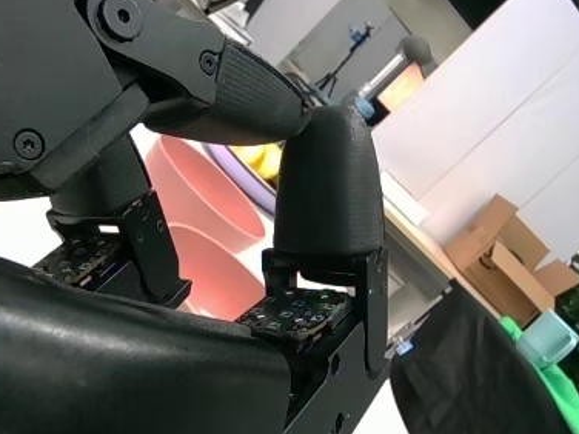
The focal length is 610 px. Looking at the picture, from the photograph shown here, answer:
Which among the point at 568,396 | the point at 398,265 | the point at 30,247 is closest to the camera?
the point at 30,247

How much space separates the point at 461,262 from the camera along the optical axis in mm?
2066

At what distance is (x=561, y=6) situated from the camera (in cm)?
200.7

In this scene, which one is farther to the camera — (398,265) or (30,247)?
(398,265)

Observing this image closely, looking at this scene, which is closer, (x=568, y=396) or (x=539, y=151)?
(x=568, y=396)

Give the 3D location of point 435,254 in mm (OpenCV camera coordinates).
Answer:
(468, 121, 1949)

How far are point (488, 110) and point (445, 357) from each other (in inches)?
50.73

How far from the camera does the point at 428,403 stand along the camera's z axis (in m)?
1.021

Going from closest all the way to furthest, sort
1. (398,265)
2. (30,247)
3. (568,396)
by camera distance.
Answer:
(30,247)
(568,396)
(398,265)

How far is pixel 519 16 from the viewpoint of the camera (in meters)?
2.014

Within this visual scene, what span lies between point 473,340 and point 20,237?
2.884ft

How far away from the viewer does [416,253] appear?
6.360 ft

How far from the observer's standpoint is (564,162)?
2188 mm

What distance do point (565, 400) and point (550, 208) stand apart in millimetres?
1434

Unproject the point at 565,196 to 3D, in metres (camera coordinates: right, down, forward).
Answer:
(1.028, -0.077, 2.232)

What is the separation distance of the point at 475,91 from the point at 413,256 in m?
0.623

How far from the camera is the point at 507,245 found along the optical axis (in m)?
2.100

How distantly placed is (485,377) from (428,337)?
147 millimetres

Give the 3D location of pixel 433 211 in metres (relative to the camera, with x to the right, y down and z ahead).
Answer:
(0.519, -0.019, 2.183)

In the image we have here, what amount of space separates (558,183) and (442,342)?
1.382m

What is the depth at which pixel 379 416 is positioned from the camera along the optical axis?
0.587 m

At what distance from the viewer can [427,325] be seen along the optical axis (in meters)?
1.141
